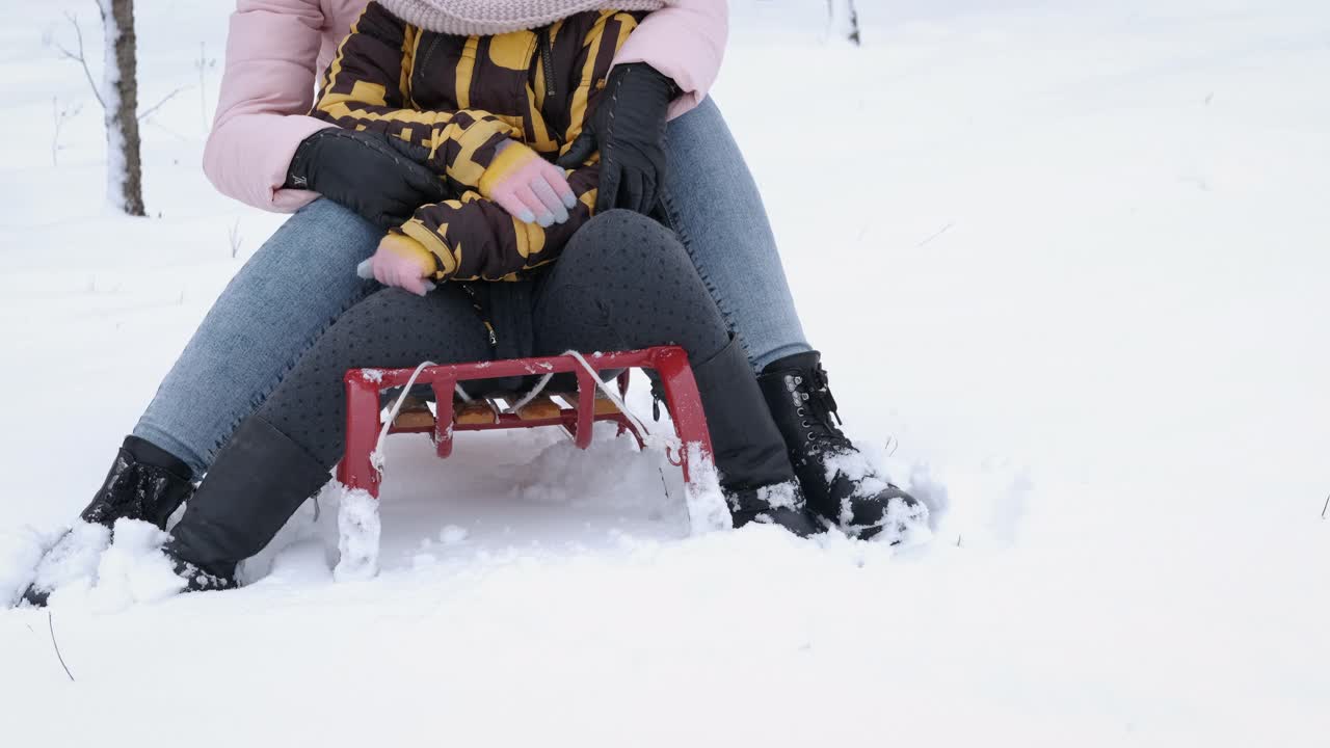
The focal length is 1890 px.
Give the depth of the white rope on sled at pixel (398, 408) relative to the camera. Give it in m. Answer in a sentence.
The distance from the camera to the white rope on sled at pixel (398, 408) is 1.8m.
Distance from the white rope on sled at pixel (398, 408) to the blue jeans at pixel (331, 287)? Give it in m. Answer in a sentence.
The estimated distance from the white rope on sled at pixel (398, 408) to the blue jeans at pixel (331, 287) is 0.2m.
